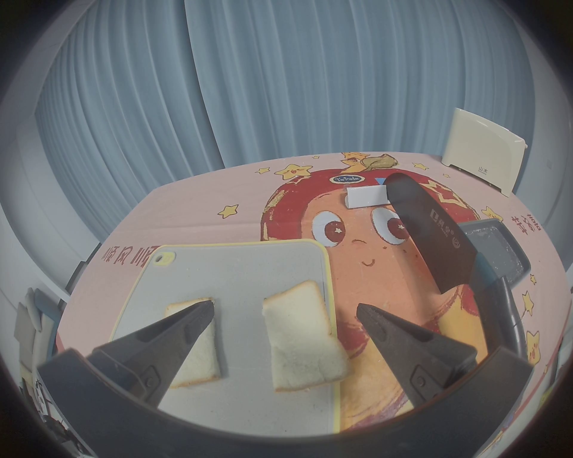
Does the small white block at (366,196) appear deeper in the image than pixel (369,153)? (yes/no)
no

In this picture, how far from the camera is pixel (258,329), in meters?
Somewhere near 0.111 m.

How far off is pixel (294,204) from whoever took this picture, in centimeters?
Looks like 23.6 cm.

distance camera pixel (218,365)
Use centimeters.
8.9 cm, roughly.

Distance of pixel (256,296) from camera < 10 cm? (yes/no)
no

